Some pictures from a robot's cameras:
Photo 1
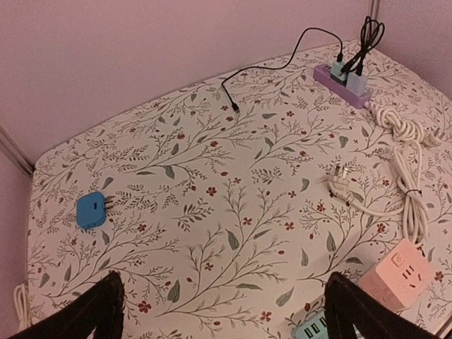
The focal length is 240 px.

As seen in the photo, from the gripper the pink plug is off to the right.
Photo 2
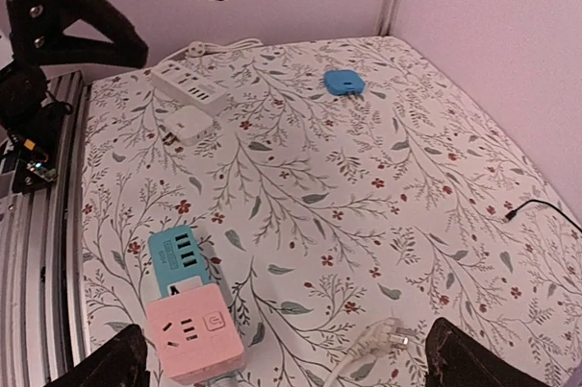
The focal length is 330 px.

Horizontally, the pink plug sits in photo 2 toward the left.
